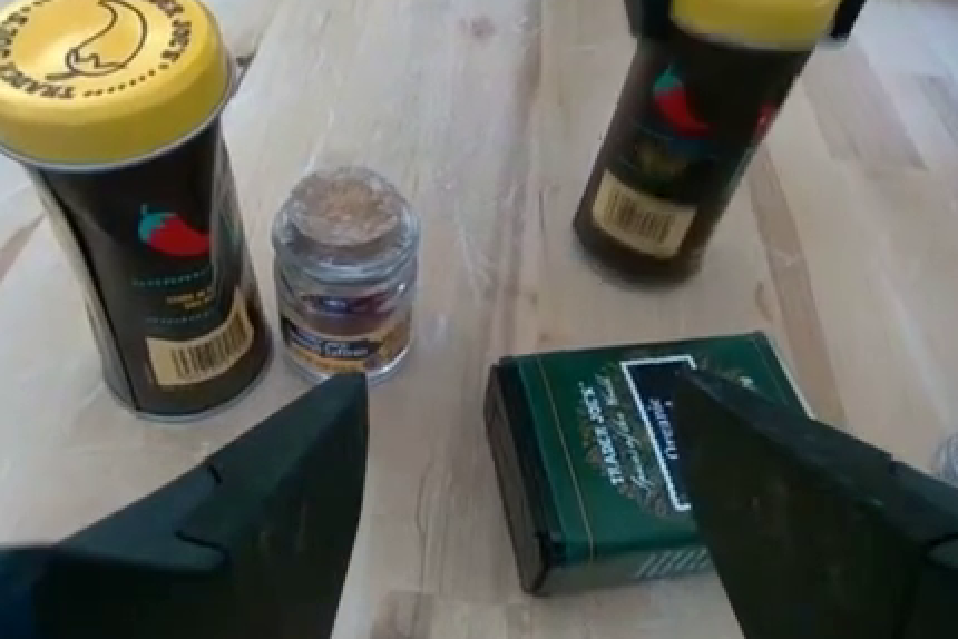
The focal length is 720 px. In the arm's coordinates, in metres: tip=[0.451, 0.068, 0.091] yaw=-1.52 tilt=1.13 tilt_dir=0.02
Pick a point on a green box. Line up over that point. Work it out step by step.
Green box: at (575, 401)
Spot straight below the gripper: (468, 630)
Offset right in the picture ≈ 0.025 m
Offset up in the picture ≈ 0.046 m
Picture right, in the arm's axes = (cos(yaw), sin(yaw)) = (cos(-1.52), sin(-1.52)) = (0.051, -0.999)
Picture up, in the arm's axes = (-sin(yaw), cos(yaw)) = (0.999, 0.051)
Move = offset right * picture right + offset up * picture up = 0.025 * (0.051, -0.999) + 0.046 * (0.999, 0.051) = (0.047, -0.023) m
Goal = tip + move = (0.451, 0.068) + (0.047, -0.023) = (0.498, 0.045) m
Distance to move = sqrt(0.047^2 + (-0.023)^2) = 0.052 m
Lined up to begin with (within 0.02 m)? 0.052 >= 0.02, so no
